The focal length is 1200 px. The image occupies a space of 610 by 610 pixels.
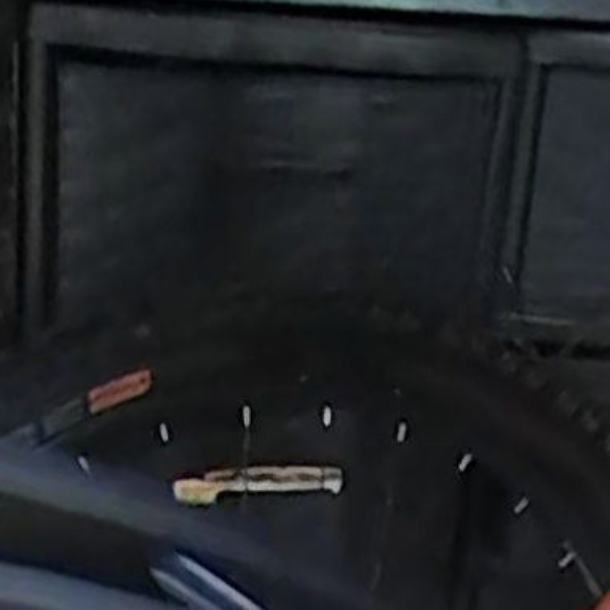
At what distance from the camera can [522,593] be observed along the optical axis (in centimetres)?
88.6

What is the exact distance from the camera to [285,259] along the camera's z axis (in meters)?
0.777

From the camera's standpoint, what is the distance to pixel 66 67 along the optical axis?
75.2 cm

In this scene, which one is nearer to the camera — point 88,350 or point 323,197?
point 88,350

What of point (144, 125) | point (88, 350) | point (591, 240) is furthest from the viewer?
point (591, 240)

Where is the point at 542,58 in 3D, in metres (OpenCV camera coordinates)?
(0.164, -0.170, 0.835)

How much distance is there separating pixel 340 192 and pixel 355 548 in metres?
0.245

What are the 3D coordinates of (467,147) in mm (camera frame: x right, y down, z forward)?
(111, -107, 824)

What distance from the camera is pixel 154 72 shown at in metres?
0.759

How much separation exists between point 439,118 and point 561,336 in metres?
0.199

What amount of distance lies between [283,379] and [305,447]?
0.074m

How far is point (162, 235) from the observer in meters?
0.772

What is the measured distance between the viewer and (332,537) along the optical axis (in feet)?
2.686

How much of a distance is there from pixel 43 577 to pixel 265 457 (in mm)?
160

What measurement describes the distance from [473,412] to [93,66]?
0.329m

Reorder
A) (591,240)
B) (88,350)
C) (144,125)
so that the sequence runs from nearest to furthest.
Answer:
(88,350)
(144,125)
(591,240)

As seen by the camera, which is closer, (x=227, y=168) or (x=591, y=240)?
(x=227, y=168)

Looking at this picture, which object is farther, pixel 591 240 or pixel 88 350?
pixel 591 240

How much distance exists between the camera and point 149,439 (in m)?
0.724

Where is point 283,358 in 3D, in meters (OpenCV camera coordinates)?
(-0.013, 0.032, 0.719)

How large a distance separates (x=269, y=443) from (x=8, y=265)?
0.686 feet

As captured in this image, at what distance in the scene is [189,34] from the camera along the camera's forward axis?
0.752 m

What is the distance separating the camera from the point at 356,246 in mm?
805
